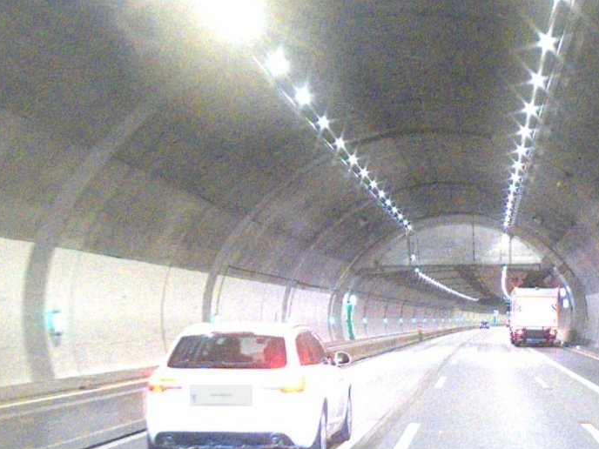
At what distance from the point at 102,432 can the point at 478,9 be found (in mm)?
16601

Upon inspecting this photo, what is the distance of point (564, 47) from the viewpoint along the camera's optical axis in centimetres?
3086

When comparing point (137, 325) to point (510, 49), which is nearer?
point (510, 49)

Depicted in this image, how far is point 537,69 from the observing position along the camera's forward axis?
35814 mm

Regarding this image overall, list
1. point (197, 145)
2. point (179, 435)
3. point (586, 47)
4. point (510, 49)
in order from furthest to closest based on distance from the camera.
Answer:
point (197, 145), point (510, 49), point (586, 47), point (179, 435)

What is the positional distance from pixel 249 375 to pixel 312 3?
1843 cm

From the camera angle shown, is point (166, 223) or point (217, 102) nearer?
point (217, 102)

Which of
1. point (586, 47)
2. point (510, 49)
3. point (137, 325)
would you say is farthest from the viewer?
point (137, 325)

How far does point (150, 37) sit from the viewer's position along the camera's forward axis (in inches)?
1106

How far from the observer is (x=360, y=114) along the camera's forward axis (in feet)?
151

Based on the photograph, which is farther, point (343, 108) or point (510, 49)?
point (343, 108)

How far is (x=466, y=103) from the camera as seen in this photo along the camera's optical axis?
4510 centimetres

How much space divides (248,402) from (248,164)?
32.0m

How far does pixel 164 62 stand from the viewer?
30.5 metres

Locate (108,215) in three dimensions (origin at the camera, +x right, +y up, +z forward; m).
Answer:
(-4.73, 0.20, 36.49)

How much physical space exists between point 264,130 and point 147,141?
808cm

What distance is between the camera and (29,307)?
106ft

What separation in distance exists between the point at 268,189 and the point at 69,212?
717 inches

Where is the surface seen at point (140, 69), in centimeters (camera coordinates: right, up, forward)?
(-321, 304, 3003)

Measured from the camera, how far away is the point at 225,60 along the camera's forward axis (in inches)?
1300

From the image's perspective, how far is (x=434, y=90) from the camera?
43.0 metres

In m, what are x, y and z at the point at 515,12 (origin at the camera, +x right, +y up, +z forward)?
(4.64, 4.37, 30.32)

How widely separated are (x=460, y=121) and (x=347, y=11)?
16415 millimetres
